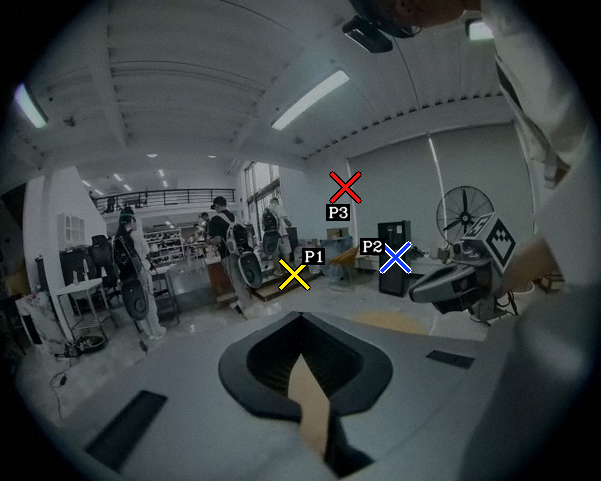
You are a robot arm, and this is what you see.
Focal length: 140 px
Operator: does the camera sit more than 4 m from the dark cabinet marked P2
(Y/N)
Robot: N
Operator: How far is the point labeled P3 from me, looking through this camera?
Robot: 3.04 m
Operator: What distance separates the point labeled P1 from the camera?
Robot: 2.99 m
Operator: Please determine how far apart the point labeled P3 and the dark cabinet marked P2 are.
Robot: 1.94 m
